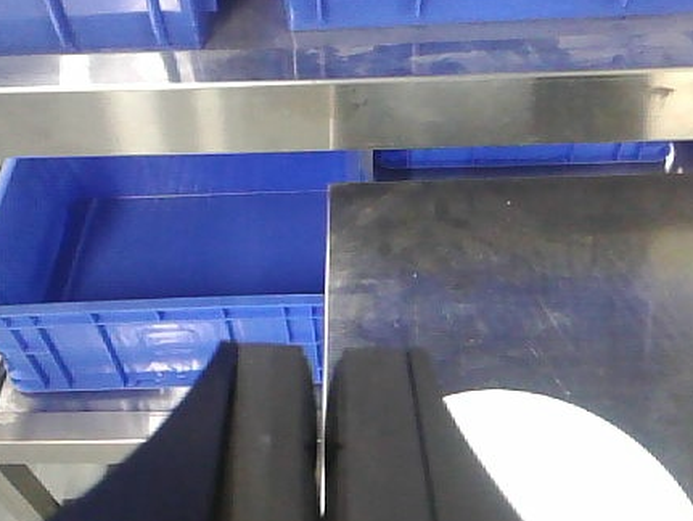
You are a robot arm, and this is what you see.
| depth of point (401, 66) (mm) | 489 |
| est. distance point (409, 504) to point (272, 195) (mm) | 1060 |
| point (233, 479) depth (mm) | 87 |
| point (272, 195) depth value (mm) | 1130 |
| distance between point (142, 406) and point (95, 396) (mm) | 60 |
| depth at point (142, 406) (mm) | 928 |
| point (290, 184) to point (233, 479) straight line (mm) | 1046 |
| range to point (290, 184) (mm) | 1123 |
